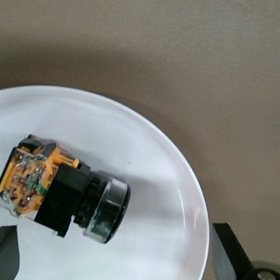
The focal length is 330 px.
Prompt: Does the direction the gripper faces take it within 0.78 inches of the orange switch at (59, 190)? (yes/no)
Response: no

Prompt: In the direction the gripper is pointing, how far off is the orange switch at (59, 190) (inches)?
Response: The approach-axis offset between the TCP and the orange switch at (59, 190) is 0.3 inches.

